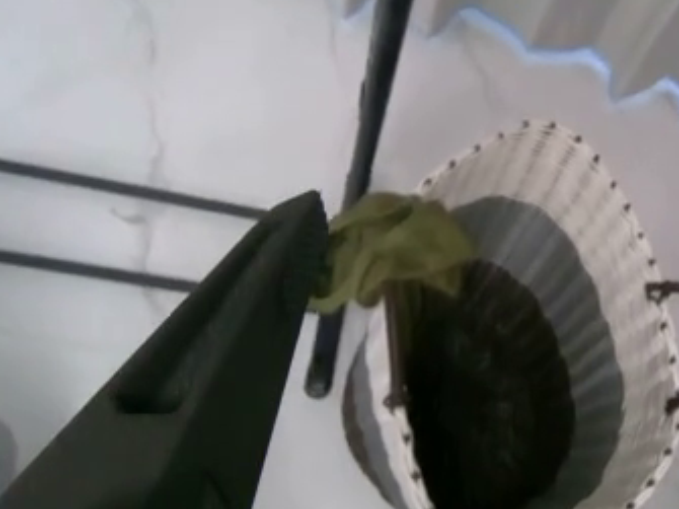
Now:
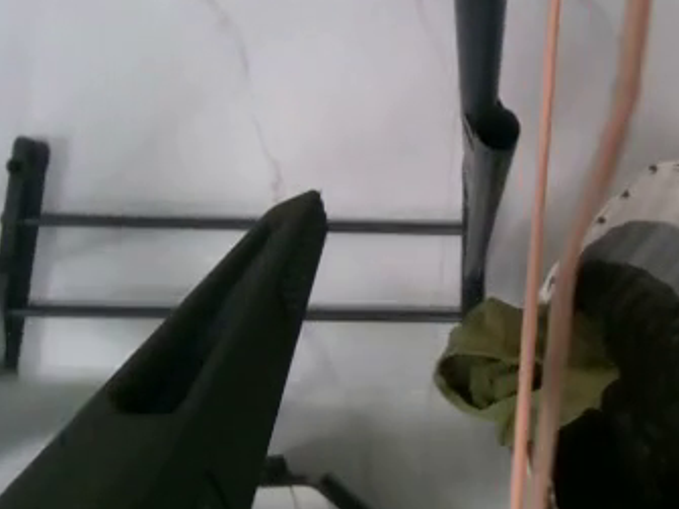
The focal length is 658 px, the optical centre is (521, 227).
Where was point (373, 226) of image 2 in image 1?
[238, 209]
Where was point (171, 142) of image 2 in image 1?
[53, 104]
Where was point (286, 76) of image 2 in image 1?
[191, 71]
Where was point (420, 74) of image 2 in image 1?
[321, 95]
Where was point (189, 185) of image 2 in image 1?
[60, 145]
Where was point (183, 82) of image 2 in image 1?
[83, 55]
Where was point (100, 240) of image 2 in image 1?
out of view
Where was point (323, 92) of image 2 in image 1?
[224, 91]
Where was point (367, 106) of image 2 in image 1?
[265, 111]
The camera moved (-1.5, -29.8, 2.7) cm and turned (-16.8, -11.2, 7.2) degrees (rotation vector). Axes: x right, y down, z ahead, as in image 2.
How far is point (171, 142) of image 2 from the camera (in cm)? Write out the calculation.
In image 1: (53, 104)
Lens distortion: too large to triangulate
Depth by eye ≈ 108.0 cm
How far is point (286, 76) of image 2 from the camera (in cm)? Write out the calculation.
In image 1: (191, 71)
Lens distortion: small
With the camera's turn undone = (191, 71) rotated by (16.8, 11.2, -7.2) degrees = (285, -93)
Shift in y = -93 − 76 = -169 px
Pixels from centre = -93 − 227 = -320 px
Depth = (focal length × move down − pixels from centre × move ahead) / shift = (658 × (-29.8) − (-320) × 2.7) / (-169) = (-19608.4 − (-864)) / (-169) = -18744.4 / (-169) = 110.9 cm
